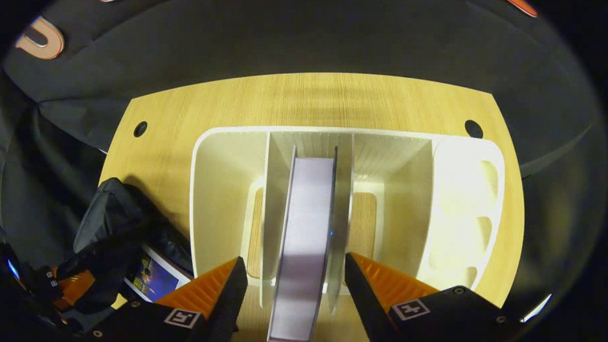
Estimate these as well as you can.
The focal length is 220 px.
depth of pixel 416,211	22.0 cm.
pixel 272,168 observed depth	22.0 cm.
pixel 306,181 camera depth	14.8 cm.
pixel 171,24 depth value	22.9 cm.
pixel 245,95 ↔ pixel 416,211 distance	42.4 cm.
deeper object, pixel 245,95 vs pixel 213,180	Pixel 245,95.
pixel 170,195 range from camera	39.8 cm.
